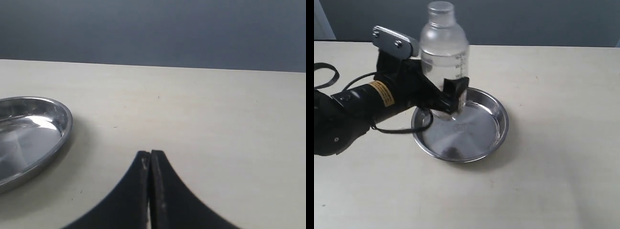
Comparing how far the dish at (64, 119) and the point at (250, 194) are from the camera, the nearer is the point at (250, 194).
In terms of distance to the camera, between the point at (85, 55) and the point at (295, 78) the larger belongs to the point at (85, 55).
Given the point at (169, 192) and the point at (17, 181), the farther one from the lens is the point at (17, 181).
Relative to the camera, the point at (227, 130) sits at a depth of 0.39 m.
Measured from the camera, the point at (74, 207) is 0.28 m away.
